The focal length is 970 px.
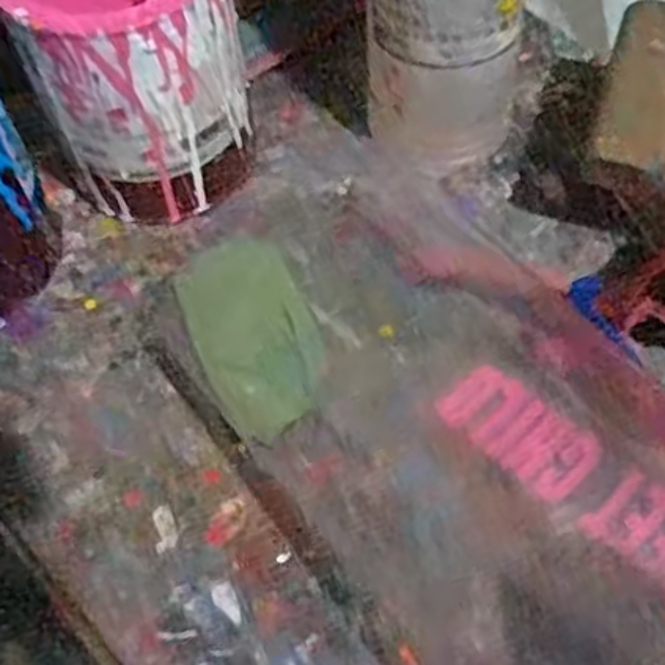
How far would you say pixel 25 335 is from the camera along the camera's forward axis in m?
0.51

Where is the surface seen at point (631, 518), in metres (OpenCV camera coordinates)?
(0.133, 0.083, 0.430)

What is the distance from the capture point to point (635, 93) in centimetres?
48.5

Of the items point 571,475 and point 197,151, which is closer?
point 571,475

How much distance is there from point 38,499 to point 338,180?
237 mm

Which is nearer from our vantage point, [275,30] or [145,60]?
[145,60]

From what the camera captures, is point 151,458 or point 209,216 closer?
point 151,458

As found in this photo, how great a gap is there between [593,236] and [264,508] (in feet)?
0.76

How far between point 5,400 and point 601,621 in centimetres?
30.3

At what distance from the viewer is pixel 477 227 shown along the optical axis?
529mm

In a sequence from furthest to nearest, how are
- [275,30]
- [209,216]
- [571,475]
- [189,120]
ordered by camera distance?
[275,30] → [209,216] → [189,120] → [571,475]

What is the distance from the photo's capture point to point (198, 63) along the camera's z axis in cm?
46.9

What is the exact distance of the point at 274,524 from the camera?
44.7 centimetres

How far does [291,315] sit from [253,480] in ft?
0.30

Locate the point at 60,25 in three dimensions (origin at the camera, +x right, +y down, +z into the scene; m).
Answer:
(-0.121, -0.136, 0.435)

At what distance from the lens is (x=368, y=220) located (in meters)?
0.53

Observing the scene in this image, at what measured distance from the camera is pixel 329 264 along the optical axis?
51.7 cm

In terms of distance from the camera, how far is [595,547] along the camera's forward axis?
0.43 metres

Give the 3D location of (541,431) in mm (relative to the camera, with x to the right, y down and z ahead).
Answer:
(99, 47, 458)

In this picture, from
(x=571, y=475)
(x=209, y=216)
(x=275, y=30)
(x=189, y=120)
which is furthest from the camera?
(x=275, y=30)

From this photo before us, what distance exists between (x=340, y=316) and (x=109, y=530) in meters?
0.15

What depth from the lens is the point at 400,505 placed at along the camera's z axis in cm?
44.6
